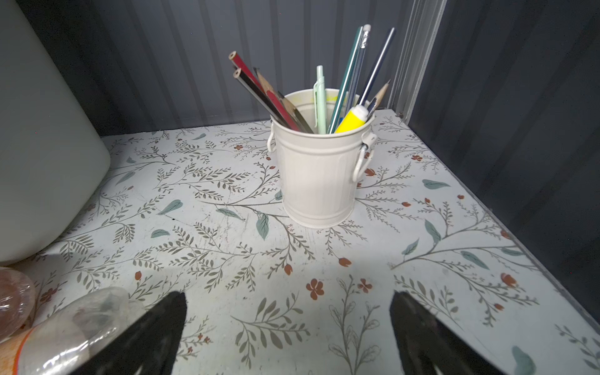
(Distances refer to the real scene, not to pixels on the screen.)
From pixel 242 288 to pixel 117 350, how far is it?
5.75 inches

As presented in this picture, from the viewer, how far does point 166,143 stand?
0.394m

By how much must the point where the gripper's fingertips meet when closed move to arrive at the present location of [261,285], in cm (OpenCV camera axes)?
(-2.6, 4.1, 10.7)

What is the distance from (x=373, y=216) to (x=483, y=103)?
0.221m

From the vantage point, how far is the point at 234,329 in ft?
0.581

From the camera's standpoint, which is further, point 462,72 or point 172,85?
point 172,85

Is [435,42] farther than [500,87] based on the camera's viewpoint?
Yes

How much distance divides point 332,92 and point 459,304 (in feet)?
0.717

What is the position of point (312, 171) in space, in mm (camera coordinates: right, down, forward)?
(21, -10, 190)

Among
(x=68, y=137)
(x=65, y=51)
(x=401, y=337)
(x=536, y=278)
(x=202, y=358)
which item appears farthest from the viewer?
(x=65, y=51)

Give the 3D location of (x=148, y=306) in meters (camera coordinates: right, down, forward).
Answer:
(-0.130, 0.107, 0.194)

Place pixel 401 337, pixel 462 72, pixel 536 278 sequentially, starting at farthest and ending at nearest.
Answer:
1. pixel 462 72
2. pixel 536 278
3. pixel 401 337

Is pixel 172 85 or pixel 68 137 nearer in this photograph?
pixel 68 137

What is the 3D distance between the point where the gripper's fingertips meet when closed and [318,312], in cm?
10.7

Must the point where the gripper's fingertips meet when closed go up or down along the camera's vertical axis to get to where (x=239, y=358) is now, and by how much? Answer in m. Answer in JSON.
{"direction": "down", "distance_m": 0.077}

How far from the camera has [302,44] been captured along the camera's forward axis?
15.19 inches

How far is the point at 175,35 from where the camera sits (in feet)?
1.185

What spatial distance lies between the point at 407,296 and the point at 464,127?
1.141ft

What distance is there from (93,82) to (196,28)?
22.4 centimetres

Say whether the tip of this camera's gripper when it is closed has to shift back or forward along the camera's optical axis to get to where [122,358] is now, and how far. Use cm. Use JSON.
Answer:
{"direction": "back", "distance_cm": 3.3}

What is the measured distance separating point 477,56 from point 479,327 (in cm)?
31.6

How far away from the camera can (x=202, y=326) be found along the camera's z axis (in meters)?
0.181

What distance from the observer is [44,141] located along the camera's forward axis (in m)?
0.233

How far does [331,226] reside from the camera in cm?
24.2

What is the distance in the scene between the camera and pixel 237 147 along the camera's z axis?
1.213 ft

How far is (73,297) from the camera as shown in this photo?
20.4 cm

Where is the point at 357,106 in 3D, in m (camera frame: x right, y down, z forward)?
(0.056, -0.058, 0.170)
